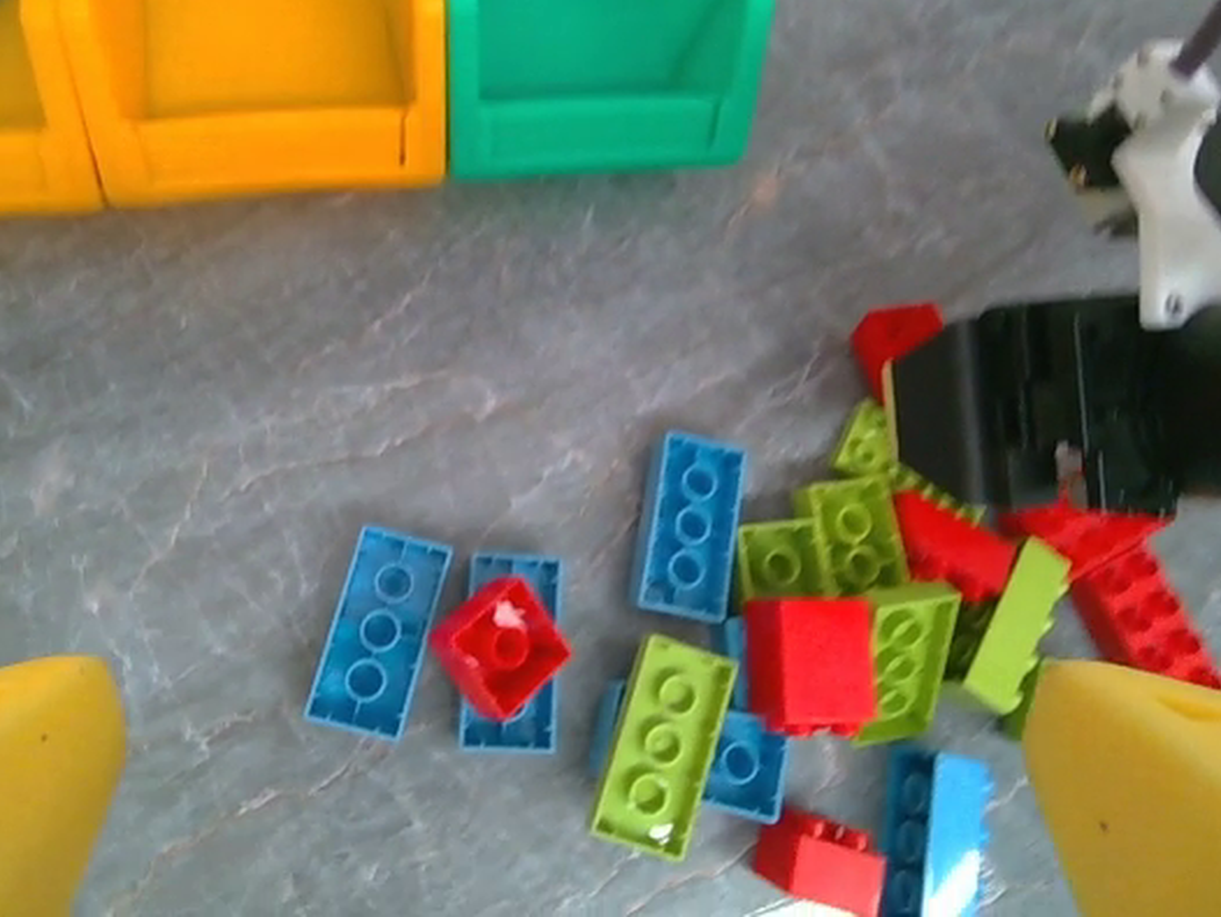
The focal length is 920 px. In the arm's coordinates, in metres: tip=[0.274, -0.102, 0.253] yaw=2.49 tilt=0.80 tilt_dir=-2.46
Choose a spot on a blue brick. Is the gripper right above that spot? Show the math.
Blue brick: at (367, 674)
Spot straight below the gripper: (423, 673)
Offset right in the image ≈ -0.018 m
Offset up in the image ≈ 0.000 m
Image right, in the arm's axes = (cos(yaw), sin(yaw)) = (cos(2.49), sin(2.49)) = (-0.795, 0.606)
Image up, in the arm's axes = (-sin(yaw), cos(yaw)) = (-0.606, -0.795)
Move = offset right * image right + offset up * image up = -0.018 * (-0.795, 0.606) + 0.000 * (-0.606, -0.795) = (0.014, -0.011) m
New position = tip + move = (0.274, -0.102) + (0.014, -0.011) = (0.288, -0.113) m
Distance to move = sqrt(0.014^2 + (-0.011)^2) = 0.018 m
Lined up (within 0.02 m)? 0.018 < 0.02, so yes
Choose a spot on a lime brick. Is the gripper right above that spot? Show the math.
Lime brick: at (672, 718)
Spot straight below the gripper: (423, 673)
Offset right in the image ≈ 0.081 m
Offset up in the image ≈ -0.014 m
Image right, in the arm's axes = (cos(yaw), sin(yaw)) = (cos(2.49), sin(2.49)) = (-0.795, 0.606)
Image up, in the arm's axes = (-sin(yaw), cos(yaw)) = (-0.606, -0.795)
Move = offset right * image right + offset up * image up = 0.081 * (-0.795, 0.606) + (-0.014) * (-0.606, -0.795) = (-0.056, 0.060) m
New position = tip + move = (0.274, -0.102) + (-0.056, 0.060) = (0.218, -0.042) m
Distance to move = sqrt((-0.056)^2 + 0.060^2) = 0.082 m
Lined up (within 0.02 m)? 0.082 >= 0.02, so no
